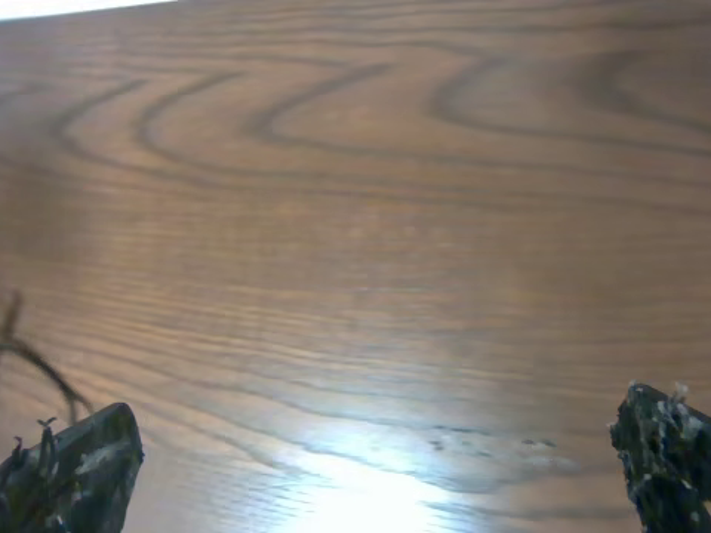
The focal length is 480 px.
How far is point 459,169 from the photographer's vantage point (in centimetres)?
30.6

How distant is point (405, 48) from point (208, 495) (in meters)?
0.346

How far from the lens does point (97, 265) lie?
0.394m

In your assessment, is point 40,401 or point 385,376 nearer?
point 385,376

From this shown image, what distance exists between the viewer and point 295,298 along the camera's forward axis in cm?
33.8

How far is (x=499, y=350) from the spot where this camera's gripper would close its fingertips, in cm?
21.7

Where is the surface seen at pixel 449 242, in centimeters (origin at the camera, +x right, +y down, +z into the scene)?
(6.0, -1.6, 30.6)

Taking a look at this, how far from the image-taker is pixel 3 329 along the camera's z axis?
0.423 meters

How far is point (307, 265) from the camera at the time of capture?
33.6 centimetres

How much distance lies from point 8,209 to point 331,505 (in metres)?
0.376

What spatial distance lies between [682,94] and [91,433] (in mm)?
323

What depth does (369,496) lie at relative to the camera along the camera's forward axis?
0.314 metres

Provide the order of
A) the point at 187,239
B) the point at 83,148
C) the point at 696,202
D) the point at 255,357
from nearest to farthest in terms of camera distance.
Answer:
the point at 696,202 < the point at 255,357 < the point at 187,239 < the point at 83,148

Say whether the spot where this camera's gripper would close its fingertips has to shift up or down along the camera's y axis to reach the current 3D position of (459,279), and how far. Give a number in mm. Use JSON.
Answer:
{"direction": "up", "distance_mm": 27}

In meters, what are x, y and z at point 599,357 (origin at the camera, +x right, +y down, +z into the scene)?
(0.142, 0.053, 0.276)

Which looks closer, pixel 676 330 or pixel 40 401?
pixel 676 330

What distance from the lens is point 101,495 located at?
3.38 inches

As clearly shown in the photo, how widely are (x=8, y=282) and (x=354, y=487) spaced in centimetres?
35.0

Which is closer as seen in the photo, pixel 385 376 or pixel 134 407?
pixel 385 376

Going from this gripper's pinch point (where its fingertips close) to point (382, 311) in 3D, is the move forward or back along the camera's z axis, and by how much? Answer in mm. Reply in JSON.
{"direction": "forward", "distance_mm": 223}

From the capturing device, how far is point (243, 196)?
1.163 feet

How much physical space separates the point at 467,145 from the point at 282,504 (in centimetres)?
27.2

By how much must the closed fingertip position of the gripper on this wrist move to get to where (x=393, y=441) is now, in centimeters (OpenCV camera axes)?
(2.3, 7.9, 21.6)

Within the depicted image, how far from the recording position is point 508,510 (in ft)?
0.942

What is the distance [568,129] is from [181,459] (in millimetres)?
352

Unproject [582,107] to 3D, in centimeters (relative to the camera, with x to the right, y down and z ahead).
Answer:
(13.7, -9.6, 28.4)

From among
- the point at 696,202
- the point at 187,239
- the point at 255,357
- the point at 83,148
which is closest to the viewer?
the point at 696,202
